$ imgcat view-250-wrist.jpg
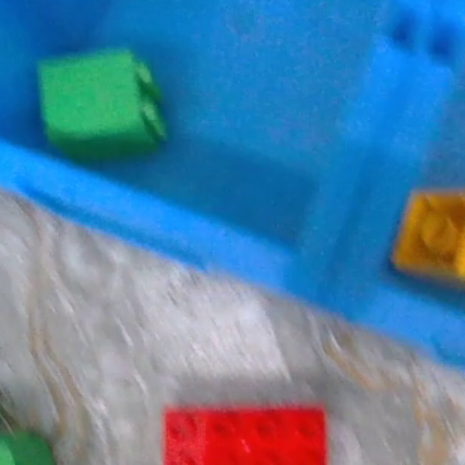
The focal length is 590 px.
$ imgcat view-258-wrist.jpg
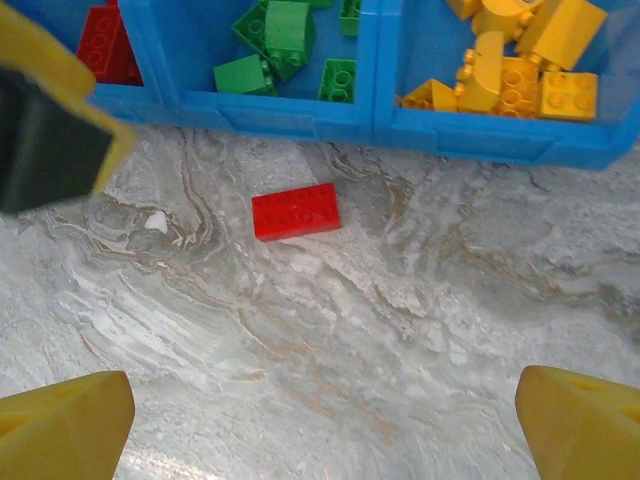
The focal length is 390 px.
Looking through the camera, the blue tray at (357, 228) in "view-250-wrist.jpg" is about 0.165 m away.
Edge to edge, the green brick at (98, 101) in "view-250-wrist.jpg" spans 0.049 m.
